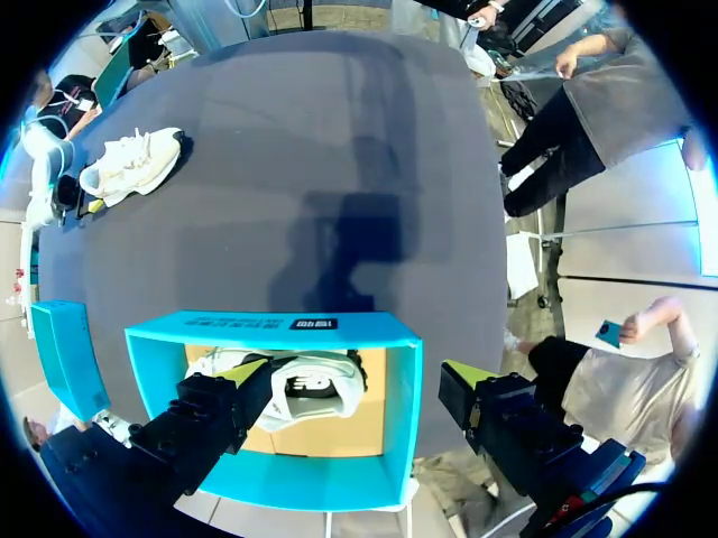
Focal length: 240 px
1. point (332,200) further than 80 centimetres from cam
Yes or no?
No
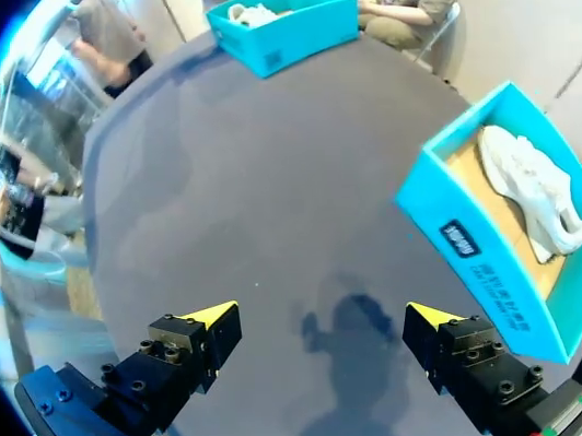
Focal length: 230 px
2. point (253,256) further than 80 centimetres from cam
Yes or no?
No
